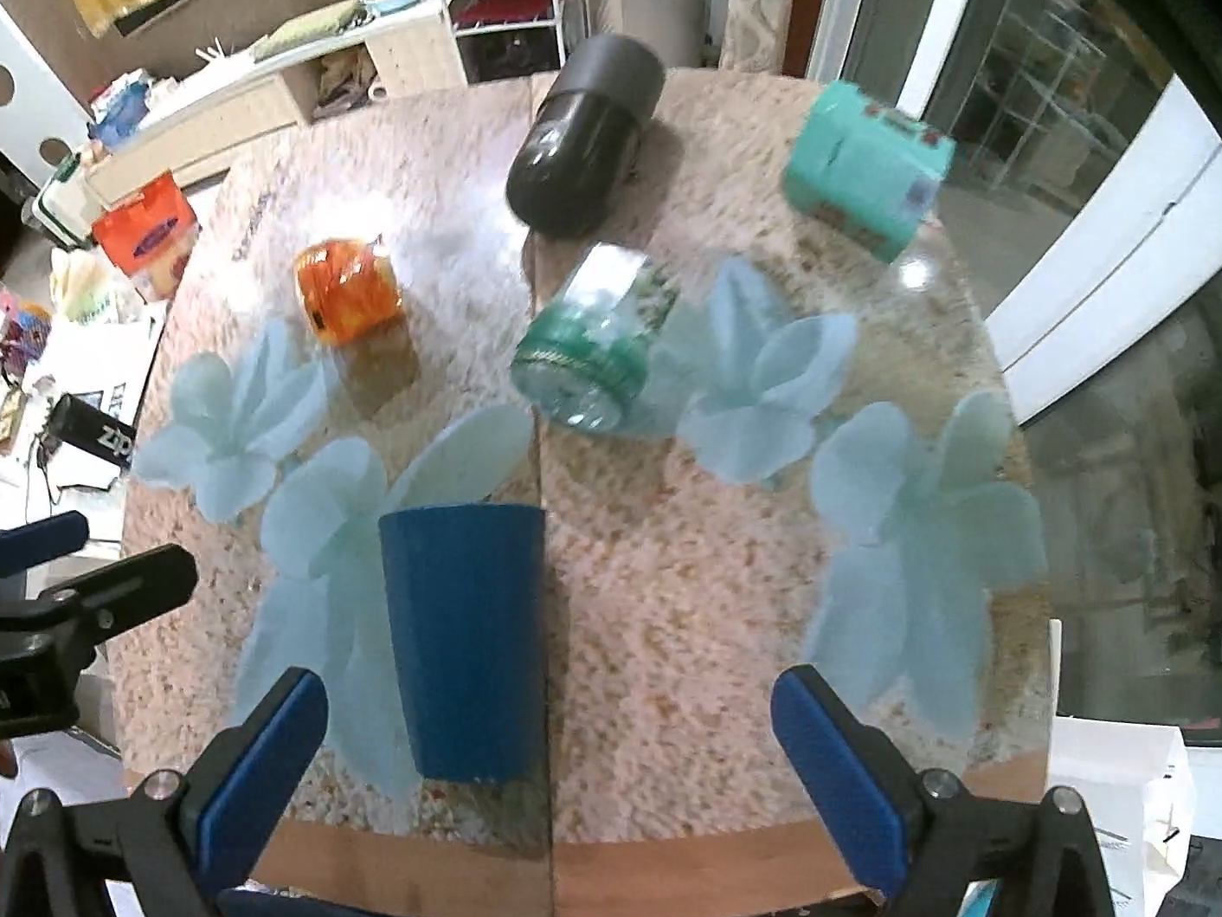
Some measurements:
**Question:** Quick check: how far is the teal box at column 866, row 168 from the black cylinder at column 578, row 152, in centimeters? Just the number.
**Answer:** 17.9

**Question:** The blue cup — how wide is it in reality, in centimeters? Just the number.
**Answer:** 6.5

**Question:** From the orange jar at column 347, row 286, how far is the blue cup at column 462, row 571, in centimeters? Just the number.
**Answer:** 18.4

